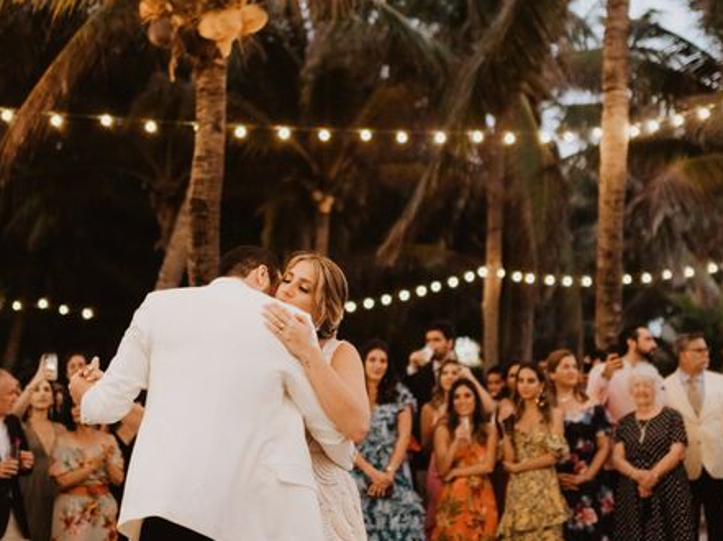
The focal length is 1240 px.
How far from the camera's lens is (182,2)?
10565 mm

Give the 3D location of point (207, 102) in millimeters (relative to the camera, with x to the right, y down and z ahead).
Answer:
(-1326, -1446, 10592)

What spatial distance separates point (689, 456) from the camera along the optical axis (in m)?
9.99

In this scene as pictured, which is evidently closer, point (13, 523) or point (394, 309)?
point (13, 523)

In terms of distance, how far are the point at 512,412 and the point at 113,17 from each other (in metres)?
9.42

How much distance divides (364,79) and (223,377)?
66.1 feet

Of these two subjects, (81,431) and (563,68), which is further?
(563,68)

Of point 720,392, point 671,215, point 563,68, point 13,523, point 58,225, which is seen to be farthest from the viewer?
point 671,215

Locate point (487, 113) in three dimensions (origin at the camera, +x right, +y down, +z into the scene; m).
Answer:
(1.55, -1.92, 15.24)

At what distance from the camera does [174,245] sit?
64.0ft

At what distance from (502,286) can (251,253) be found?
2307 cm

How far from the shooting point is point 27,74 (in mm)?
19345

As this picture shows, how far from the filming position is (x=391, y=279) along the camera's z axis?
28207 mm

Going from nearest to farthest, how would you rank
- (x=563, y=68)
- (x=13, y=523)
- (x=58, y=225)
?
(x=13, y=523) < (x=563, y=68) < (x=58, y=225)

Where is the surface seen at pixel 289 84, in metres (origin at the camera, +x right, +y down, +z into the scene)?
(-1.37, -3.54, 23.44)

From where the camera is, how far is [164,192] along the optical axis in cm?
2362

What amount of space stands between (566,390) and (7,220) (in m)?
19.1

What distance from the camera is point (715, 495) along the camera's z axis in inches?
403

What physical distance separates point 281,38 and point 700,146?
8.03 metres

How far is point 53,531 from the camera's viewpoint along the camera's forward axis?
8.15 m

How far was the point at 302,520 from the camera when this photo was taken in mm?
3787

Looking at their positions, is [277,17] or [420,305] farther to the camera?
[420,305]

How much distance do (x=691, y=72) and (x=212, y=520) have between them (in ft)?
63.0
